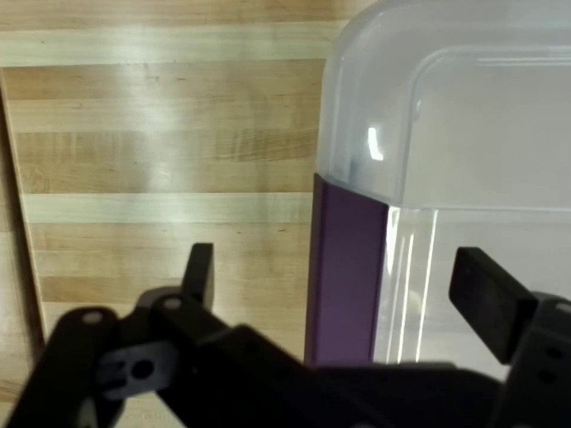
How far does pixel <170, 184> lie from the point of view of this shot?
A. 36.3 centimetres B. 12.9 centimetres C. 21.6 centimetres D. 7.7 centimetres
A.

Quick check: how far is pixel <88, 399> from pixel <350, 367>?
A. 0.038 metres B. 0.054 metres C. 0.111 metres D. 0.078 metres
B.

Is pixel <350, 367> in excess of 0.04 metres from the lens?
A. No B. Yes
B.

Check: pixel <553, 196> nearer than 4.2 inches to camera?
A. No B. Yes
A.

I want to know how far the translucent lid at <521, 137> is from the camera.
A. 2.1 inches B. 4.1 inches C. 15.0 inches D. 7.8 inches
D.

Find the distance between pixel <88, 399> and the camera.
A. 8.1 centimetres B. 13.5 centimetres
A.

